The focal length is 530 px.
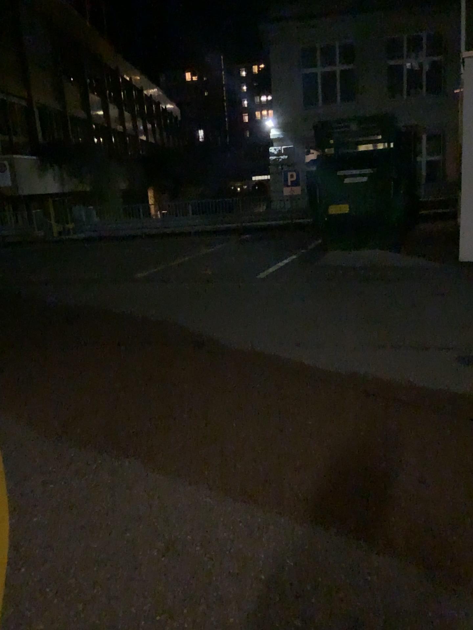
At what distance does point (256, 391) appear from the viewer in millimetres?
4035

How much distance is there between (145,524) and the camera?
96.3 inches

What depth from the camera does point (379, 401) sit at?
3.74m

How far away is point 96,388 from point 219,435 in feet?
4.60

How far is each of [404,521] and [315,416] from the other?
1.24 meters

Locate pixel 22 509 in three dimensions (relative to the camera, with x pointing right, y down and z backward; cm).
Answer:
(-106, 100, -261)

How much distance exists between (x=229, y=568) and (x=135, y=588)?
373 millimetres

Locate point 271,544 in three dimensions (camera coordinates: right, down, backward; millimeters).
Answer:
(153, 1013, -2256)

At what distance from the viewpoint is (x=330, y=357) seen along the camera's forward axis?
4766 millimetres

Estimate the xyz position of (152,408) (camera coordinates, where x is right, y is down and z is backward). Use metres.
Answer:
(-0.60, 0.73, -3.79)

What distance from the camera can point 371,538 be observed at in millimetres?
2240

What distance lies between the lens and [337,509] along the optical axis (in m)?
2.46

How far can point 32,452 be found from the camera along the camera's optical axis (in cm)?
321

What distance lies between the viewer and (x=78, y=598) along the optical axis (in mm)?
2004

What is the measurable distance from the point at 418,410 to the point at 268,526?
160 cm

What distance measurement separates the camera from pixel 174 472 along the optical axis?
290cm

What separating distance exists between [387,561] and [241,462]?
3.43ft
